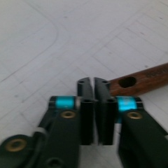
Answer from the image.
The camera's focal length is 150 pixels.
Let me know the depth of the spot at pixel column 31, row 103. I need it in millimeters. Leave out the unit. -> 109
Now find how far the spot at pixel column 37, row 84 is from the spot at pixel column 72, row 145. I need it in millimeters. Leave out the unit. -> 78
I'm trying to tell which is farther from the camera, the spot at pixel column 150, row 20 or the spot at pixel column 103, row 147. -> spot at pixel column 150, row 20
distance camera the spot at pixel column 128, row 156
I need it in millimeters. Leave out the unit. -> 64
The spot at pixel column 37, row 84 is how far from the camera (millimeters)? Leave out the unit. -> 117
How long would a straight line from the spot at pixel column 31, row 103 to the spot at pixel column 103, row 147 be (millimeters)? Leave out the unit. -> 59
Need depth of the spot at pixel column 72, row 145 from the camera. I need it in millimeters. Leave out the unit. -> 49
